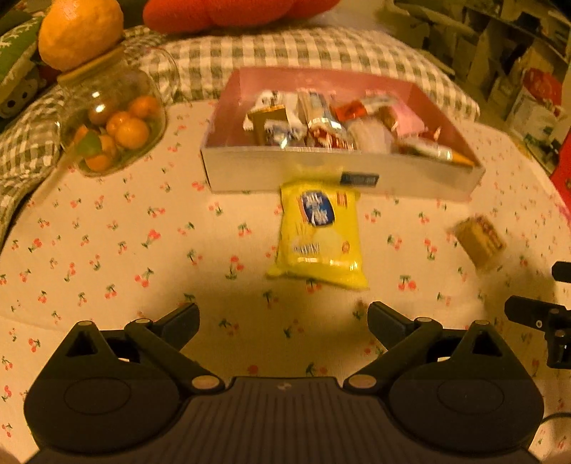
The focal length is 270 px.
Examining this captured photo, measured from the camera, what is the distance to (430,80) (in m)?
0.322

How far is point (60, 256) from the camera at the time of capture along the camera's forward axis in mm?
184

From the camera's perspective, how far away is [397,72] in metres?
0.316

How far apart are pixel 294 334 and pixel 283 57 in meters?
0.346

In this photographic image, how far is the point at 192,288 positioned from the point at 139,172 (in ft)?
0.502

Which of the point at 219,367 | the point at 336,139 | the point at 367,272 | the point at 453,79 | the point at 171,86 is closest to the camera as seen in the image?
the point at 219,367

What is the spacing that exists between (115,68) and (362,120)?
27.4cm

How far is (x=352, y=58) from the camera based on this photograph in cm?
31.0

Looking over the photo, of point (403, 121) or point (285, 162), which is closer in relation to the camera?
point (285, 162)

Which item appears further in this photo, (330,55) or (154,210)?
(330,55)

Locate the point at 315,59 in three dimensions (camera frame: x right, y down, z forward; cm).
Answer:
(4.5, -25.7, 30.7)

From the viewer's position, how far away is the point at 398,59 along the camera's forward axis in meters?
0.316

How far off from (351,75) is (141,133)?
10.81 inches

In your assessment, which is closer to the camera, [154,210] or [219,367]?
[219,367]

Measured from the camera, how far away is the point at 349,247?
169mm

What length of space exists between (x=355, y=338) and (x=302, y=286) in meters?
0.049

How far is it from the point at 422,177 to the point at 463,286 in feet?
0.318

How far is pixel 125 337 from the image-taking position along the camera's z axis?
3.12 inches

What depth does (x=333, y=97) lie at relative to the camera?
32.5 centimetres

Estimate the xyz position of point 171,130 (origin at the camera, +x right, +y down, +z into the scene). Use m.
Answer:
(-0.136, -0.136, 0.283)

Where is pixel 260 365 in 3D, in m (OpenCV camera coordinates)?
(-0.013, 0.073, 0.146)

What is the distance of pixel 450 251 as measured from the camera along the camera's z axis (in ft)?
0.623

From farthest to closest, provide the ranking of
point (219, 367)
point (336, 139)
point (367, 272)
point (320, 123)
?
point (320, 123), point (336, 139), point (367, 272), point (219, 367)
